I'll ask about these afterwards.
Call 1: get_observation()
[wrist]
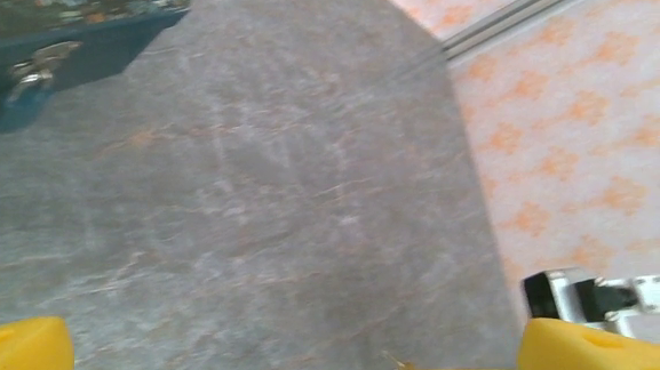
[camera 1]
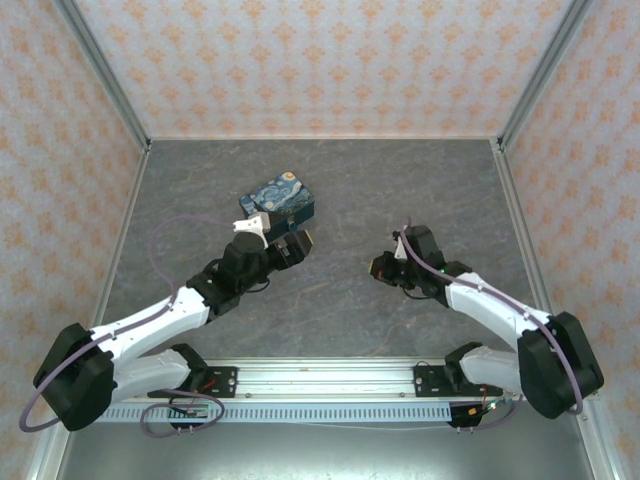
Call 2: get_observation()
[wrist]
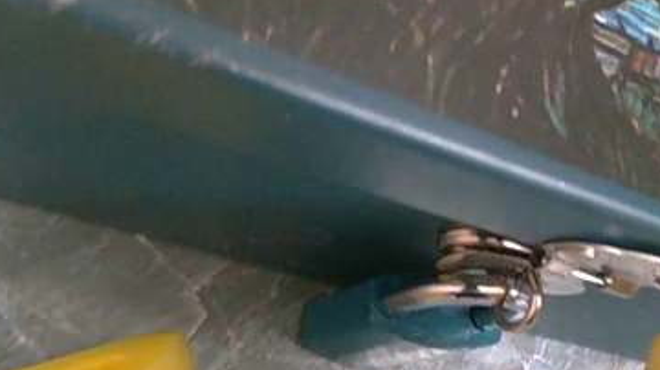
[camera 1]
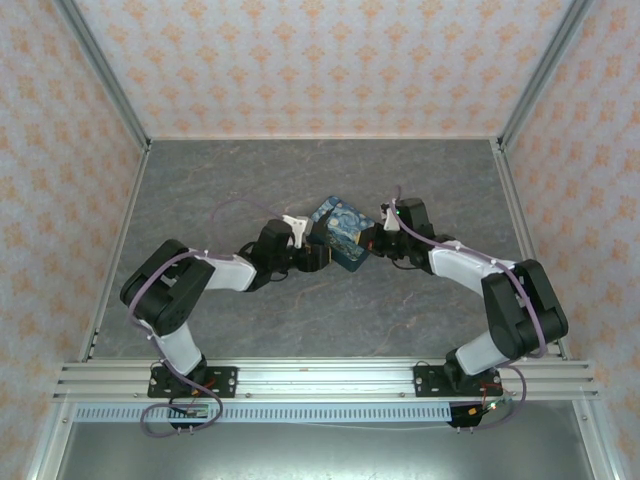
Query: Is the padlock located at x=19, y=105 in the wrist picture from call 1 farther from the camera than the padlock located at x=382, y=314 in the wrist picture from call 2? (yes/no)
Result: Yes
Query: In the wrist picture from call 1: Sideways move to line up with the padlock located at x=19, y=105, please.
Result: 12.8 centimeters to the left
